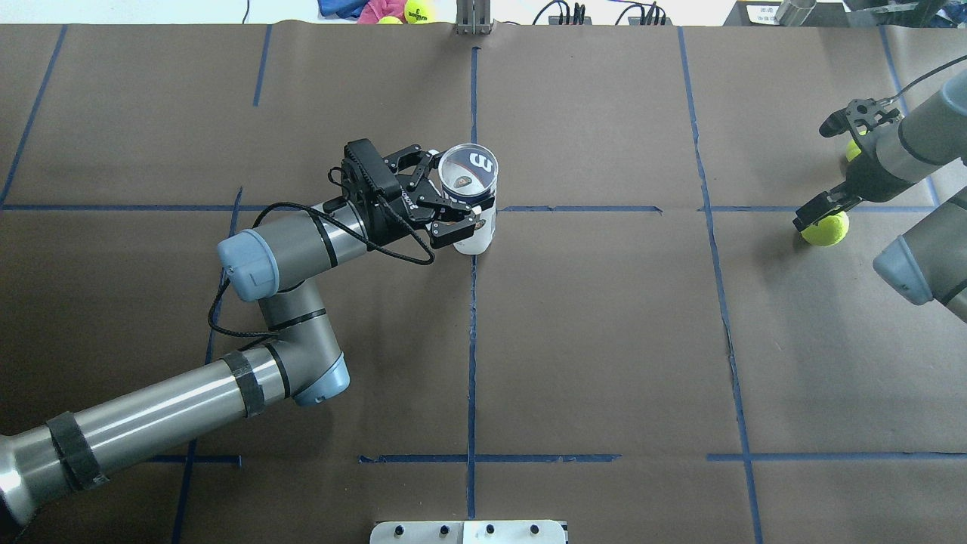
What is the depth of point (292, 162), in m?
0.93
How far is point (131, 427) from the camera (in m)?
0.54
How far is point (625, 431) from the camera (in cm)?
77.1
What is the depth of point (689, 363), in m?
0.81
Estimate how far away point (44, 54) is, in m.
1.00
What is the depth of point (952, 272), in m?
0.58
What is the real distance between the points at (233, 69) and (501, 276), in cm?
64.7
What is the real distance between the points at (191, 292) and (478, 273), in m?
0.46
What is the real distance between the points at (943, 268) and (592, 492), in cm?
50.0
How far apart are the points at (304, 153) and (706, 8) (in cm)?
94.8
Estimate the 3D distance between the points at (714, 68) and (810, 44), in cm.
20.6
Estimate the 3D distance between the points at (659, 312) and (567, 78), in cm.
47.3
